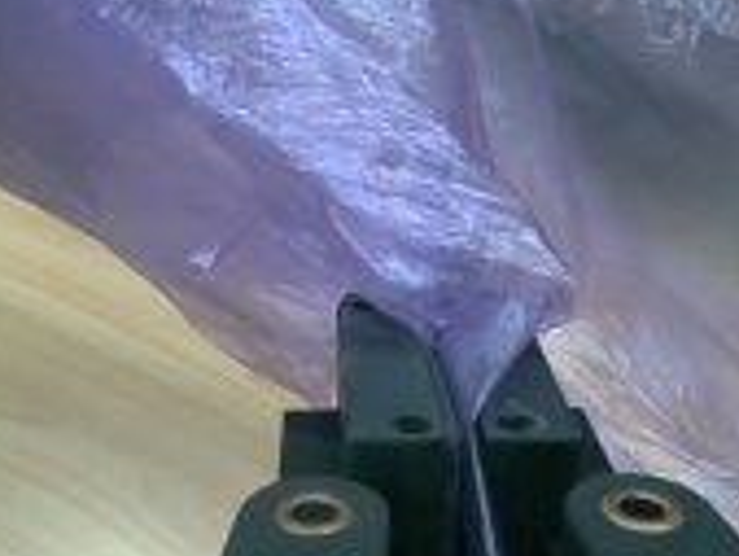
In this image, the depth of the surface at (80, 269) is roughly 417 mm.
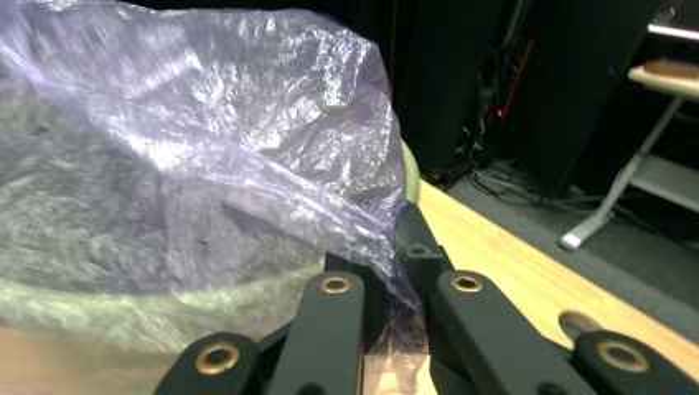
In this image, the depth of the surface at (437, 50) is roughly 1503 mm.
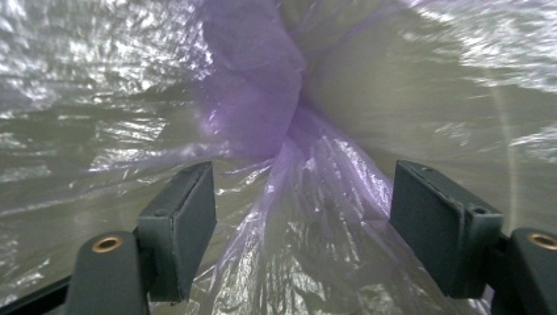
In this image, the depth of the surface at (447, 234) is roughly 73 mm.
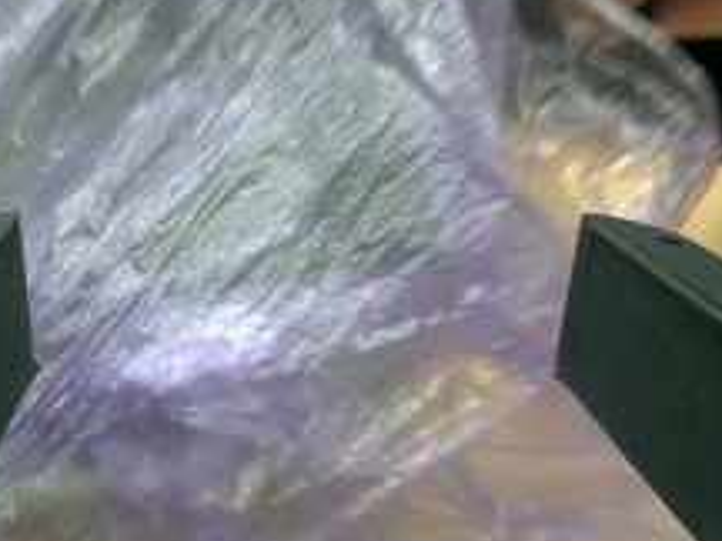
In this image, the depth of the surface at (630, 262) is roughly 98 mm.
